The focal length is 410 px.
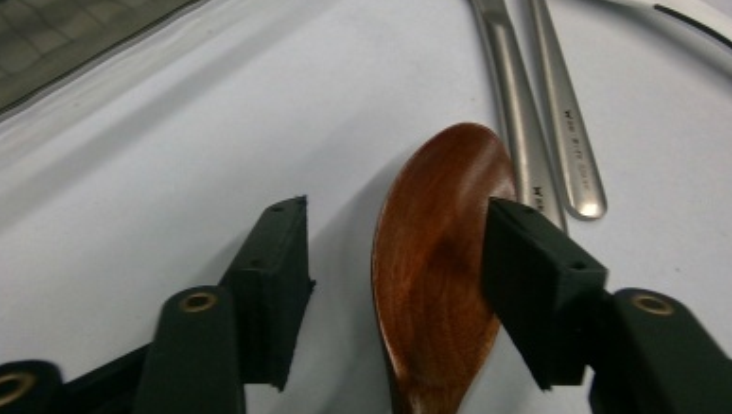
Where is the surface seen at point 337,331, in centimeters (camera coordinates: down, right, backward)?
(3.2, -0.7, -10.4)

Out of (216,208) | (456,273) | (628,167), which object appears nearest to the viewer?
(456,273)

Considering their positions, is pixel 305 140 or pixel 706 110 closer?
pixel 305 140

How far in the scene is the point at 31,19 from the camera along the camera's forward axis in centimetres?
10.7

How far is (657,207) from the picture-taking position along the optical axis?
13.2 cm

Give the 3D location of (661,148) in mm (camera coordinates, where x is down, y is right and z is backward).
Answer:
(-20, 102, -143)

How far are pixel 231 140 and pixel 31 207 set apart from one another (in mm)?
55

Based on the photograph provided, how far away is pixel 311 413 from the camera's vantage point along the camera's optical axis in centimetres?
9.6

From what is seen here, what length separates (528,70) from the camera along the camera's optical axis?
150mm

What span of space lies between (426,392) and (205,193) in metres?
0.078

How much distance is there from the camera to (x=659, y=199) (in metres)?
0.133

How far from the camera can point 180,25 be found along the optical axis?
141 millimetres

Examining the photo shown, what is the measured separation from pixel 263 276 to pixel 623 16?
0.186 meters

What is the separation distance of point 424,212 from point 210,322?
54 millimetres

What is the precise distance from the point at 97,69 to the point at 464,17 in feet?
0.430

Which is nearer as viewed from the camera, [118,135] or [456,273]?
[456,273]

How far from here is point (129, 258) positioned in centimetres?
10.6

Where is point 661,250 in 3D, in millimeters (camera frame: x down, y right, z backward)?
(13, 90, -125)

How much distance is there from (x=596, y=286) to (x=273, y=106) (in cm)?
10.3

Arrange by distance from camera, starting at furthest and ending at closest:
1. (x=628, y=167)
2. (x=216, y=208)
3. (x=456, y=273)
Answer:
1. (x=628, y=167)
2. (x=216, y=208)
3. (x=456, y=273)

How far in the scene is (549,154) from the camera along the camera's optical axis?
134 millimetres

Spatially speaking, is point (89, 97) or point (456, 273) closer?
point (456, 273)

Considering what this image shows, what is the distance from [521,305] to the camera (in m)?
0.078
